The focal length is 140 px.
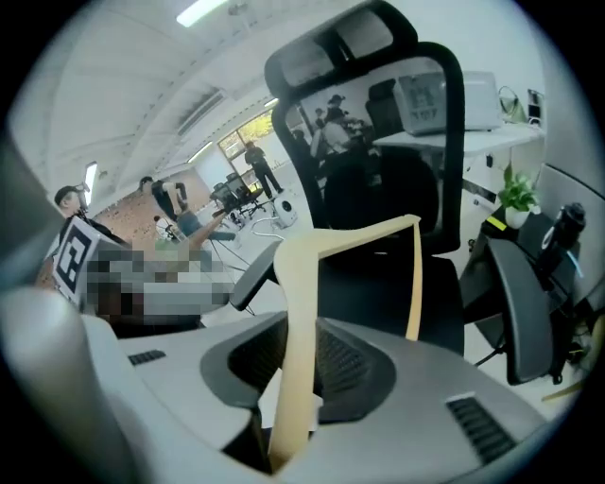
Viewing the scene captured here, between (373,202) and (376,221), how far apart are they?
6.1 cm

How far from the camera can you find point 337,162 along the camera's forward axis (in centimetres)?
35.4

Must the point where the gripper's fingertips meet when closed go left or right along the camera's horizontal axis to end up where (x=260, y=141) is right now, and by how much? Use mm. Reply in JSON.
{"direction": "left", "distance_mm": 1248}

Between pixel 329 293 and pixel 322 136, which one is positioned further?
pixel 329 293

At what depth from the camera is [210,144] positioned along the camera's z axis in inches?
145.60

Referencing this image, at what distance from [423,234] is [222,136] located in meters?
5.499

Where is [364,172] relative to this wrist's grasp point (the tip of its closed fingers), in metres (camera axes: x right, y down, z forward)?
(0.174, -0.230, 0.227)

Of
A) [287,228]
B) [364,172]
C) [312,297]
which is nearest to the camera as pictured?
[312,297]

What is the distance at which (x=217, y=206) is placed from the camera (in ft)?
12.727

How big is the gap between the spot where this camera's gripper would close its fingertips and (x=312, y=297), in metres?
0.019

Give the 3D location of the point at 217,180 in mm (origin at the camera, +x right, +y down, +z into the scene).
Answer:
(-2914, -2111, 4360)

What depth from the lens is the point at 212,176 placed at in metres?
4.283

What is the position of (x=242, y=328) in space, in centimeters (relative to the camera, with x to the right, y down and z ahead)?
(-3.4, 5.2, 7.2)

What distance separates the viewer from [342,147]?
1.073ft

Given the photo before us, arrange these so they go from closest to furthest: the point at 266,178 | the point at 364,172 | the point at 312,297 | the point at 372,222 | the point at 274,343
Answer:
the point at 274,343
the point at 312,297
the point at 364,172
the point at 372,222
the point at 266,178

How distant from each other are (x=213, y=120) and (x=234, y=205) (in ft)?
8.161

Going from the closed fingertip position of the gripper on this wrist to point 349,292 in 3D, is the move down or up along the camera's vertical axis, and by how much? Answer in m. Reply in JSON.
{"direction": "down", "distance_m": 0.111}

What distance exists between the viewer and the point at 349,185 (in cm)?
37.5

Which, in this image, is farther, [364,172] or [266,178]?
[266,178]

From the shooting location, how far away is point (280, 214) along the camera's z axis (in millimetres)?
1908

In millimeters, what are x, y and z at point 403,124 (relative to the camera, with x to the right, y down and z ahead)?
(226, -256, 220)

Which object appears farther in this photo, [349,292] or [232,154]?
[232,154]

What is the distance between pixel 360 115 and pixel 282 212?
5.621 feet

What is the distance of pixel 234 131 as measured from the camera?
11.835ft

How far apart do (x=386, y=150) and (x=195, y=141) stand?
520.5 centimetres

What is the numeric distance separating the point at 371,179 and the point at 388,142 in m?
0.100

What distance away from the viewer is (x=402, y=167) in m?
0.275
